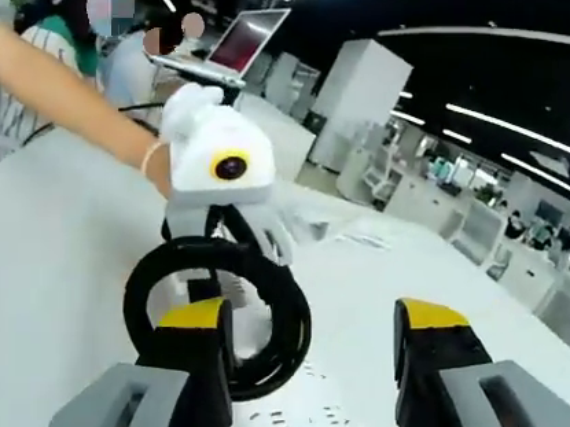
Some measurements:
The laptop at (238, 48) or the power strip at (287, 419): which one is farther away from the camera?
The laptop
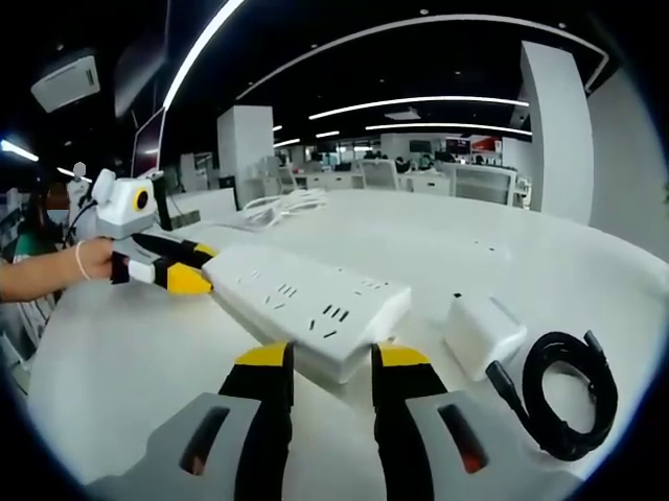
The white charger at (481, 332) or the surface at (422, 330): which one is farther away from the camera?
The surface at (422, 330)
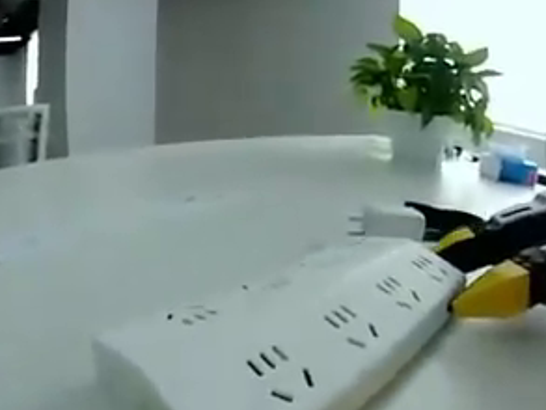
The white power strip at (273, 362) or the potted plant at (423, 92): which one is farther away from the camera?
The potted plant
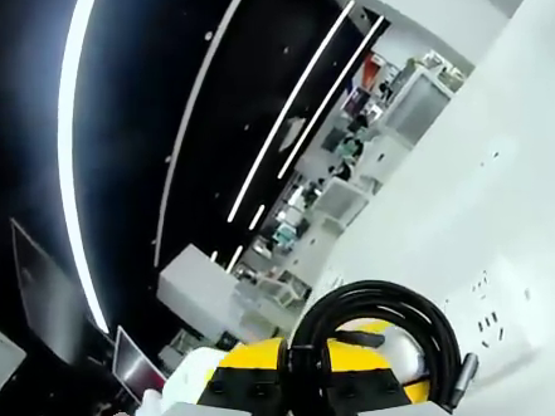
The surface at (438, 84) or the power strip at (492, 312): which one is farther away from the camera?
The surface at (438, 84)
